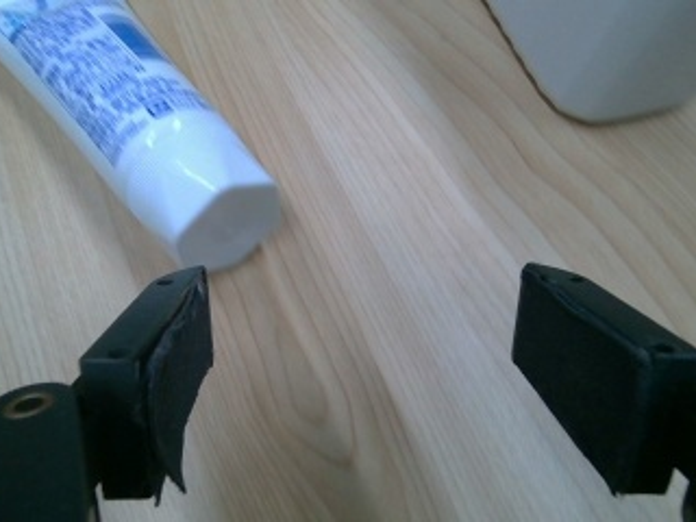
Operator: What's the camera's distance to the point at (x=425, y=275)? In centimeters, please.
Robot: The point at (x=425, y=275) sits 16.0 cm from the camera.
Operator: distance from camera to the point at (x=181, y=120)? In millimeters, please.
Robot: Looking through the camera, the point at (x=181, y=120) is about 132 mm away.
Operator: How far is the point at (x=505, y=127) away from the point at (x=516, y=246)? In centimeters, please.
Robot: The straight-line distance between the point at (x=505, y=127) and the point at (x=516, y=246) is 5.1 cm.
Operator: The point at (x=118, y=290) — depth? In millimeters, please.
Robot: Measured from the camera, the point at (x=118, y=290) is 146 mm away.
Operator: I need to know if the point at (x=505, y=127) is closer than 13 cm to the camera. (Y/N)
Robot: N
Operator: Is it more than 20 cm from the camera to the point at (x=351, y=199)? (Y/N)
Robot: N
